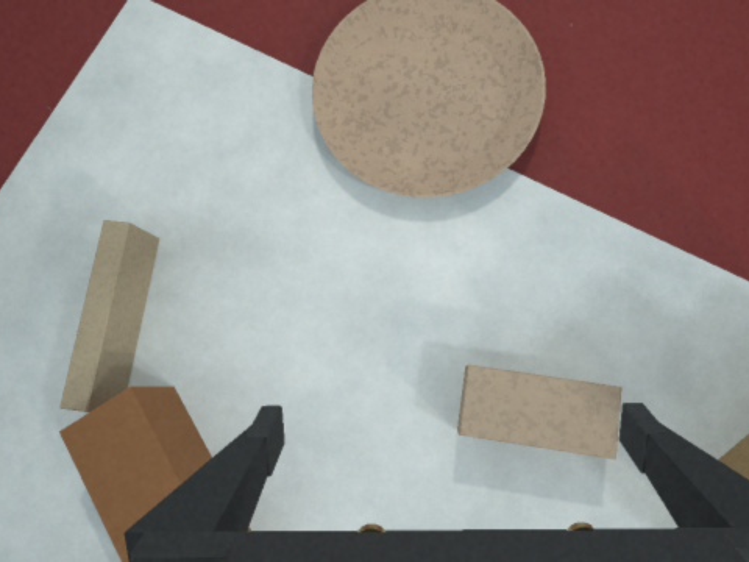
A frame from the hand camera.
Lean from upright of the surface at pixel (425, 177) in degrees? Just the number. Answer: 63
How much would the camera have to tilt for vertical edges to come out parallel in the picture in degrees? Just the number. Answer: 77
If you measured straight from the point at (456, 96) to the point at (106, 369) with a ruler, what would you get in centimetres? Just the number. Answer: 26.7
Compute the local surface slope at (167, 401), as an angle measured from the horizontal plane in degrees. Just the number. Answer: 90
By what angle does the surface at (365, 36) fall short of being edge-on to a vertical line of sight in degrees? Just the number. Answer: 62
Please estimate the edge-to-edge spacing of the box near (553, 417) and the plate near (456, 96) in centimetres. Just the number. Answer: 10.1
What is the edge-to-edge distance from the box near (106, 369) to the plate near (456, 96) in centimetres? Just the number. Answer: 12.2
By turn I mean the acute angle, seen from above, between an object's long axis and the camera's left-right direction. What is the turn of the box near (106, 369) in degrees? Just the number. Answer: 82
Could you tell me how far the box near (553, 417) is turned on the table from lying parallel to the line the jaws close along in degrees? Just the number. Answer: 9
